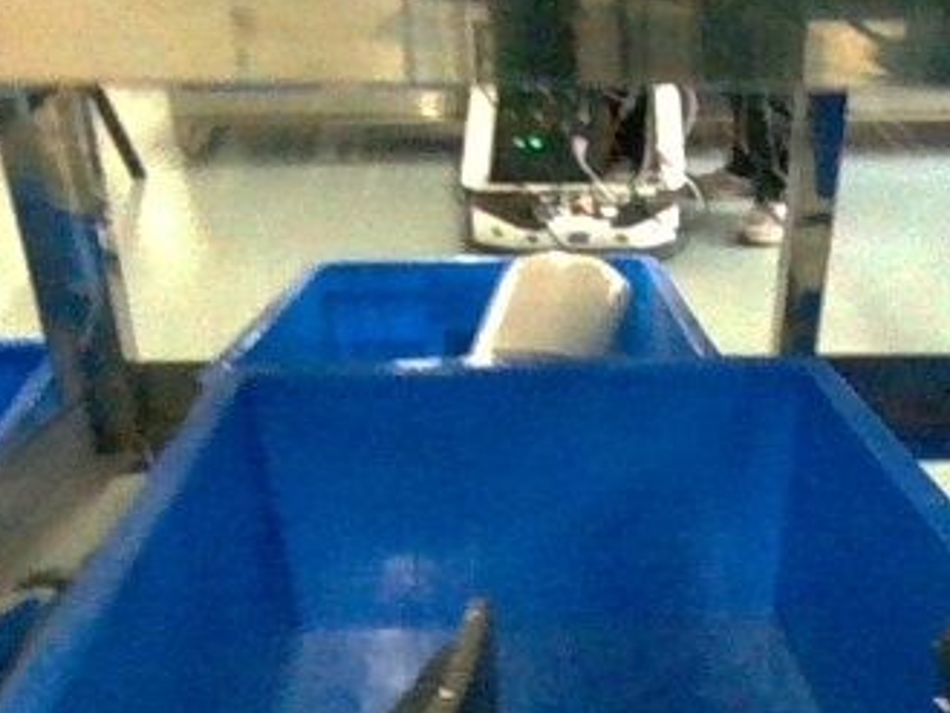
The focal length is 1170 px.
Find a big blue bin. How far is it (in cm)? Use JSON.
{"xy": [385, 310], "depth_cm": 112.3}
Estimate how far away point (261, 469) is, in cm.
68.0
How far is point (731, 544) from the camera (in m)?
0.73
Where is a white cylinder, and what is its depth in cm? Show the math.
Location: (558, 304)
Edges: (489, 308), (625, 308)
Span in the image = 625 - 489 = 136 px
Real span: about 12.0 cm
Depth = focal length * real span / span in the image = 1170 * 12.0 / 136 = 103.2 cm
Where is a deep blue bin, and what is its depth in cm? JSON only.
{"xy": [726, 572], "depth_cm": 73.8}
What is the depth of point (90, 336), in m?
1.08
